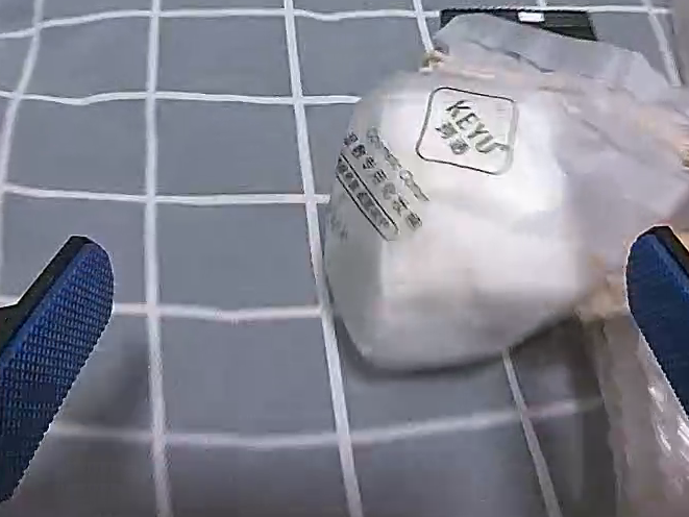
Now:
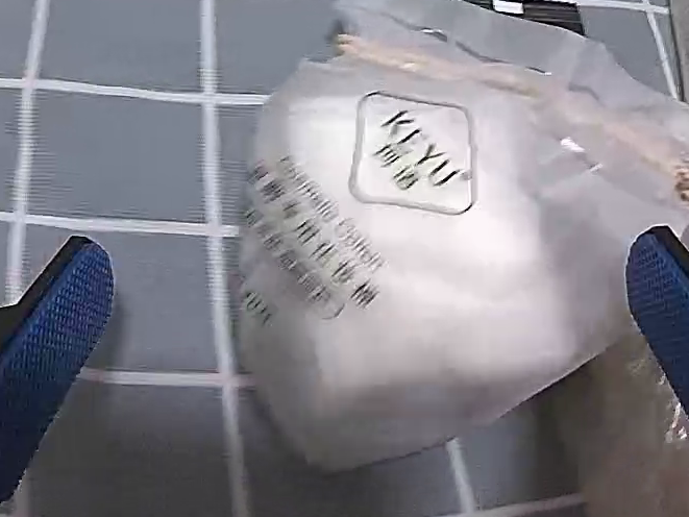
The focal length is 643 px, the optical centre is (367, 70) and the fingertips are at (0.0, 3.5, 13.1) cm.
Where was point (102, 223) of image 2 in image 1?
[218, 198]
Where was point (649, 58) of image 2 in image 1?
[654, 52]
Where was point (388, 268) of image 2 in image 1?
[445, 210]
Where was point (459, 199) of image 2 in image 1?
[498, 163]
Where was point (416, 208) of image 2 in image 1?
[464, 168]
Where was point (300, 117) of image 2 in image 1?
[388, 104]
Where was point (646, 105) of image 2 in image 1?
[671, 100]
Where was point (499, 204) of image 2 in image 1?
[532, 169]
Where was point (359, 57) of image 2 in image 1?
[444, 70]
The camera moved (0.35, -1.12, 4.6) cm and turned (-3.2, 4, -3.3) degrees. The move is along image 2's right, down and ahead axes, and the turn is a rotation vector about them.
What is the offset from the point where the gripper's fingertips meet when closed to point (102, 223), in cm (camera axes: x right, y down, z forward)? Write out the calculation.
Match in image 1: (218, 198)
Lens distortion: too large to triangulate
Estimated depth ~ 14.0 cm
Right of the camera ~ -6.3 cm
Down from the camera ~ 3.6 cm
Offset = (right, down, depth) - fingertips = (-6.3, 3.6, 14.0) - (0.0, 3.5, 13.1) = (-6.3, 0.1, 0.9) cm
Between the fingers? no
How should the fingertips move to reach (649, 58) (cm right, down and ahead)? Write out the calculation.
Match in image 1: (654, 52)
Lens distortion: noticeable, but triangulation still works here
Without the rotation = (654, 52) rotated by (3.2, -4, 3.3) degrees = (604, 32)
Parallax in x = 604 - 649 = -45 px
Pixels from centre = 604 - 367 = 237 px
Depth = (focal length * move right - pixels from centre * move ahead) / parallax = (643 * 0.35 - 237 * 4.6) / (-45) = (225.05 - 1090.2) / (-45) = -865.15 / (-45) = 19.2 cm
Right of the camera ~ 9.1 cm
Down from the camera ~ -0.4 cm
Offset = (right, down, depth) - fingertips = (9.1, -0.4, 19.2) - (0.0, 3.5, 13.1) = (9.1, -3.9, 6.1) cm
Between the fingers? no
